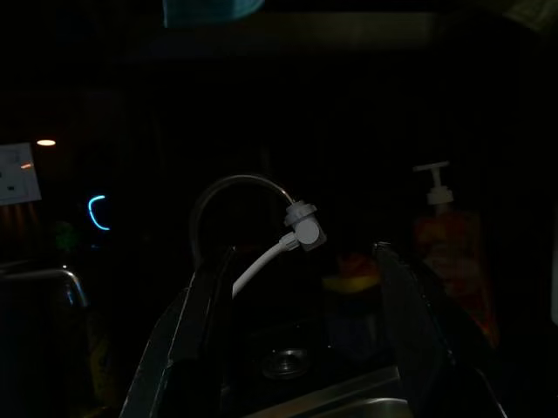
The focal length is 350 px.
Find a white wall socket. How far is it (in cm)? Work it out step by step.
Position in the image: (18, 176)
Endpoints: (13, 145), (20, 202)
Apparent size = √((20 - 13)² + (202 - 145)²) = 57 px
Physical size ≈ 8.1 cm
Depth = focal length × physical size / apparent size = 350 × 8.1 / 57 = 49.7 cm
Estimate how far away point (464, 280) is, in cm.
47.7
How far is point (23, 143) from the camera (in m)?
0.493
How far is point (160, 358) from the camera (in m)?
0.063
